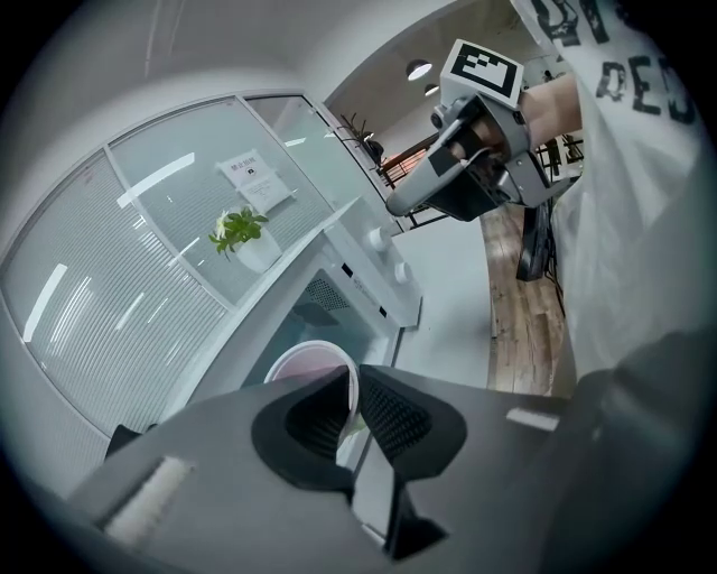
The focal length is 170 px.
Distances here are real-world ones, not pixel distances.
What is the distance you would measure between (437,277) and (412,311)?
0.133 m

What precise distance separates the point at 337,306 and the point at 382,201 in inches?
88.09

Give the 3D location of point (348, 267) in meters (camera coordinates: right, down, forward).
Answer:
(-0.008, -0.024, 0.253)

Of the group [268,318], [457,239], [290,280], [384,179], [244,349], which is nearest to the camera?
[244,349]

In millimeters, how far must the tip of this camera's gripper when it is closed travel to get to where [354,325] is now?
187

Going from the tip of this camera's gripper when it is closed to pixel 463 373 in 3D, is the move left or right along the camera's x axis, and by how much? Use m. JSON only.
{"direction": "right", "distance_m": 0.157}

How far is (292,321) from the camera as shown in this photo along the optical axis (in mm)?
402

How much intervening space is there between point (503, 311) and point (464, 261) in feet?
2.908

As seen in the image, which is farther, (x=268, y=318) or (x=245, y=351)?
(x=268, y=318)

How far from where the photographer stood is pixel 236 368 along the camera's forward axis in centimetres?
11.9

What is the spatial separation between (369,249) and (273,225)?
1035mm

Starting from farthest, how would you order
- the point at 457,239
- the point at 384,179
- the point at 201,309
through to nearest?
the point at 384,179
the point at 201,309
the point at 457,239

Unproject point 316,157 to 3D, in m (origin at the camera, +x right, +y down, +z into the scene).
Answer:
(-0.386, -1.284, 1.465)

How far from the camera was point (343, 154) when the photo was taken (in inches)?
69.71

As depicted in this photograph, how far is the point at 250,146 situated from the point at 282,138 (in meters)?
0.416

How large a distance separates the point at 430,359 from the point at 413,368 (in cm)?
3.4

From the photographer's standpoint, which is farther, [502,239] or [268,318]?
[502,239]

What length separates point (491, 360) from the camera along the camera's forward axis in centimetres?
20.1

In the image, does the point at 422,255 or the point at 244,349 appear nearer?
the point at 244,349

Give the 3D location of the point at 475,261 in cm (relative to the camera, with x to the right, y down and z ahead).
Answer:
(27.9, -5.0, 33.8)

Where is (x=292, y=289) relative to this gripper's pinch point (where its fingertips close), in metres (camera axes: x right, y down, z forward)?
(-0.075, -0.046, 0.068)

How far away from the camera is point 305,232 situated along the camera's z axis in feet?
3.973

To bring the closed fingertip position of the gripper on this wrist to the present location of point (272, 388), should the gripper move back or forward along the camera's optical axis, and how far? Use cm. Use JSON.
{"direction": "back", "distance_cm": 4.2}

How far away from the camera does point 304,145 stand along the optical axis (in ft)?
4.511

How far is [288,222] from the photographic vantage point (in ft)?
3.682

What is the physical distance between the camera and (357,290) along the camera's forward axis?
25.7 cm

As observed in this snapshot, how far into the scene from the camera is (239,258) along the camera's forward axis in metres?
0.304
